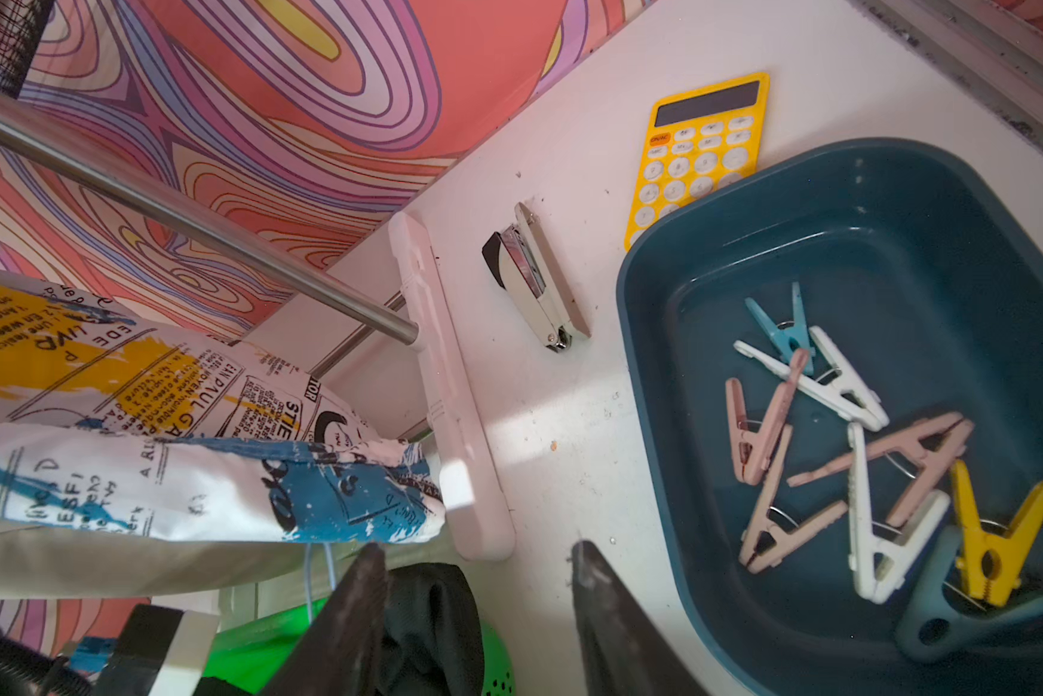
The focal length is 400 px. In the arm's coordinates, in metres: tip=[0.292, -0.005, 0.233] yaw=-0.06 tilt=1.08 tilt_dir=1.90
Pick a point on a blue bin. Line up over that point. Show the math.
Blue bin: pixel (933, 293)
Going straight down, the gripper lands at: (676, 568)
Gap right in the image ~ 0.160 m
Gap up in the image ~ 0.126 m
Image right, in the arm's axes = (cos(yaw), sin(yaw)) = (cos(-0.06), sin(-0.06)) = (0.998, -0.060)
Image up, in the arm's axes = (-sin(yaw), cos(yaw)) = (0.060, 0.998)
Move = gap right * image right + gap up * image up = 0.160 * (0.998, -0.060) + 0.126 * (0.060, 0.998) = (0.167, 0.116) m
New position = tip + move = (0.292, -0.005) + (0.167, 0.116) = (0.459, 0.111) m
Length of the move = sqrt(0.167**2 + 0.116**2) = 0.203 m
Lined up already (within 0.02 m)? 0.203 >= 0.02, so no
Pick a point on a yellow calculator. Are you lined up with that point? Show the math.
Yellow calculator: pixel (703, 136)
Going straight down, the gripper lands at: (676, 568)
Gap right in the image ~ 0.085 m
Gap up in the image ~ 0.289 m
Image right, in the arm's axes = (cos(yaw), sin(yaw)) = (cos(-0.06), sin(-0.06)) = (0.998, -0.060)
Image up, in the arm's axes = (-sin(yaw), cos(yaw)) = (0.060, 0.998)
Move = gap right * image right + gap up * image up = 0.085 * (0.998, -0.060) + 0.289 * (0.060, 0.998) = (0.102, 0.283) m
New position = tip + move = (0.292, -0.005) + (0.102, 0.283) = (0.394, 0.278) m
Length of the move = sqrt(0.102**2 + 0.283**2) = 0.301 m
Lined up (within 0.02 m)? 0.301 >= 0.02, so no
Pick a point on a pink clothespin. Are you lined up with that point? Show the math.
Pink clothespin: pixel (751, 443)
Going straight down, the gripper lands at: (676, 568)
Gap right in the image ~ 0.057 m
Gap up in the image ~ 0.063 m
Image right, in the arm's axes = (cos(yaw), sin(yaw)) = (cos(-0.06), sin(-0.06)) = (0.998, -0.060)
Image up, in the arm's axes = (-sin(yaw), cos(yaw)) = (0.060, 0.998)
Move = gap right * image right + gap up * image up = 0.057 * (0.998, -0.060) + 0.063 * (0.060, 0.998) = (0.061, 0.059) m
New position = tip + move = (0.292, -0.005) + (0.061, 0.059) = (0.353, 0.054) m
Length of the move = sqrt(0.061**2 + 0.059**2) = 0.085 m
Lined up (within 0.02 m)? 0.085 >= 0.02, so no
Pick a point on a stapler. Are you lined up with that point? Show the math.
Stapler: pixel (515, 251)
Going straight down, the gripper lands at: (676, 568)
Gap right in the image ~ -0.091 m
Gap up in the image ~ 0.257 m
Image right, in the arm's axes = (cos(yaw), sin(yaw)) = (cos(-0.06), sin(-0.06)) = (0.998, -0.060)
Image up, in the arm's axes = (-sin(yaw), cos(yaw)) = (0.060, 0.998)
Move = gap right * image right + gap up * image up = -0.091 * (0.998, -0.060) + 0.257 * (0.060, 0.998) = (-0.075, 0.262) m
New position = tip + move = (0.292, -0.005) + (-0.075, 0.262) = (0.217, 0.257) m
Length of the move = sqrt((-0.075)**2 + 0.262**2) = 0.273 m
Lined up (within 0.02 m)? 0.273 >= 0.02, so no
